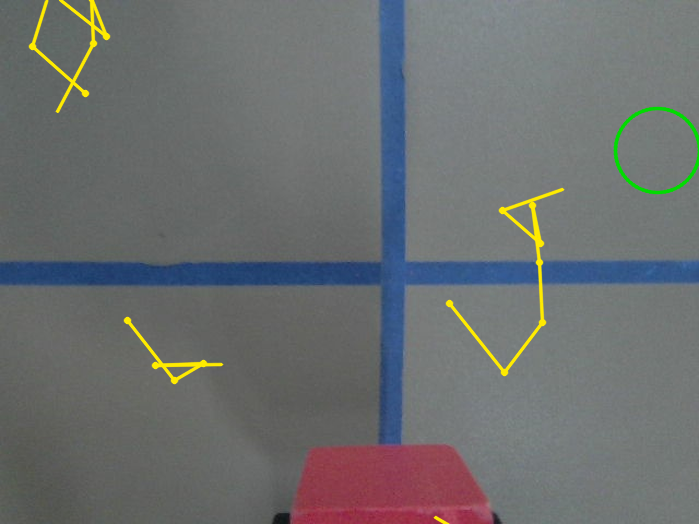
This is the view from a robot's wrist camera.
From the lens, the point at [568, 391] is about 23 cm away.
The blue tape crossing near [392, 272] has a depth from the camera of 22 cm.
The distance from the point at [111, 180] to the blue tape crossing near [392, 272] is 12 cm.
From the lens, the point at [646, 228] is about 23 cm away.
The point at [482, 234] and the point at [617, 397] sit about 10 cm from each other.
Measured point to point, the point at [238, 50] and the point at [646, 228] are 18 cm apart.
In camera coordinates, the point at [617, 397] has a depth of 24 cm.
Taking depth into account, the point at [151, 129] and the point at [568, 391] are 21 cm apart.
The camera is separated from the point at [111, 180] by 22 cm.
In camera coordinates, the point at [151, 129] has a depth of 21 cm.
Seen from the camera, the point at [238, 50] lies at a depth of 21 cm.
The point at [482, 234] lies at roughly 22 cm from the camera.
